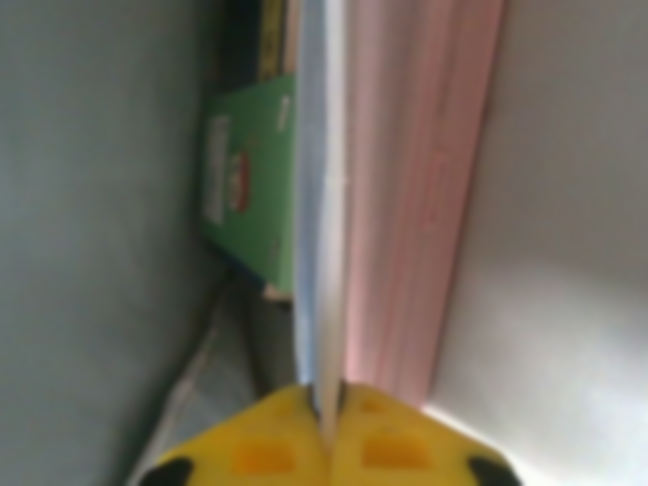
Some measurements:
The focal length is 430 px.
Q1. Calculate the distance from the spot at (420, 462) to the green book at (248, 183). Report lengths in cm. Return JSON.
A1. {"value_cm": 17.9}

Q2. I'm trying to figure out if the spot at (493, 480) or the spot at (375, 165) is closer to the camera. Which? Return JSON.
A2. {"value": "spot at (493, 480)"}

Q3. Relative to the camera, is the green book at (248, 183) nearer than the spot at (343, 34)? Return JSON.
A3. {"value": false}

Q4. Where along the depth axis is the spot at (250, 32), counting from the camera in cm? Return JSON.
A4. {"value_cm": 25.6}

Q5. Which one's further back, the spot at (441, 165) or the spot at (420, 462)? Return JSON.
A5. {"value": "spot at (441, 165)"}

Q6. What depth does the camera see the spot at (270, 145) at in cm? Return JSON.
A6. {"value_cm": 20.2}

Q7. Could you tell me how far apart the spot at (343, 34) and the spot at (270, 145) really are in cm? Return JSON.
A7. {"value_cm": 12.6}

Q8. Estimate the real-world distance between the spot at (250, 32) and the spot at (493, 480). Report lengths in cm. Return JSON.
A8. {"value_cm": 26.2}

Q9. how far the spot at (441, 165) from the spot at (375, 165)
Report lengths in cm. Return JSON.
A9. {"value_cm": 2.5}

